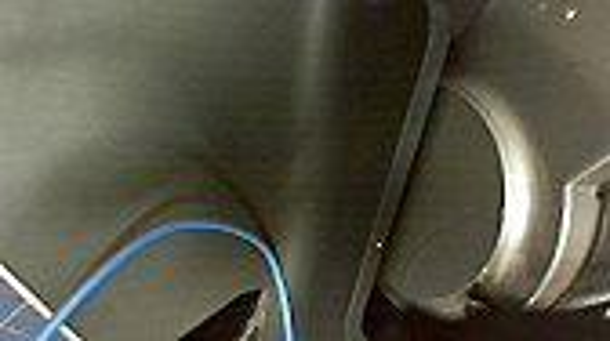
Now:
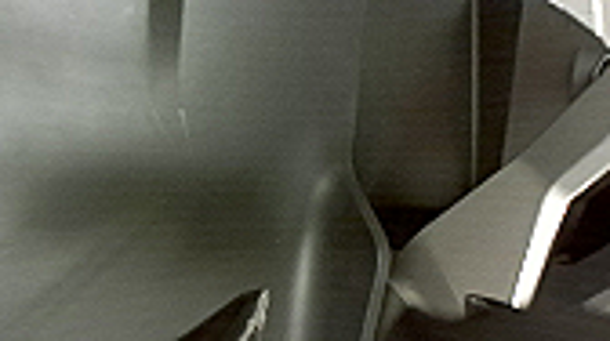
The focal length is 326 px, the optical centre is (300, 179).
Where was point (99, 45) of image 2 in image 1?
out of view
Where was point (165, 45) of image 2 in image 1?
out of view
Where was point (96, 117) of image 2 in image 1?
out of view
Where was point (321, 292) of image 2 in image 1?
[322, 110]
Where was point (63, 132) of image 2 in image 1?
out of view
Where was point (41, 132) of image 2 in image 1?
out of view
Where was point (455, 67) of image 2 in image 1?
out of view
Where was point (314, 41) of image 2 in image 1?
out of view
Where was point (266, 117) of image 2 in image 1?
out of view
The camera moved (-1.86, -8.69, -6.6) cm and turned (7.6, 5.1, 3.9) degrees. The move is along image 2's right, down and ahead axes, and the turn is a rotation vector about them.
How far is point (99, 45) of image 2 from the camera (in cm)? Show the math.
Same point in image 1: out of view, so can't triangulate
Estimated depth ≈ 15.2 cm
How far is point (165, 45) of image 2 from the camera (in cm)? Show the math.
Same point in image 1: out of view, so can't triangulate
Estimated depth ≈ 16.7 cm
